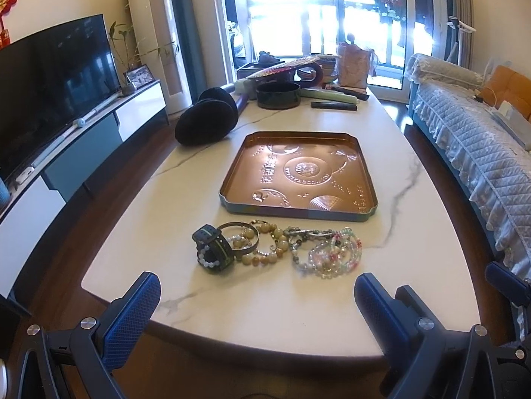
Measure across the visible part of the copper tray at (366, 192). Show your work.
True size ≈ 26.8 cm
Opposite edges: (228, 170), (371, 178)
Apparent size = sqrt((371 - 228)^2 + (178 - 170)^2) = 143 px
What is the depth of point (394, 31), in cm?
204.9
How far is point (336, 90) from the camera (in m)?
0.772
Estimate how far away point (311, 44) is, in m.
1.789
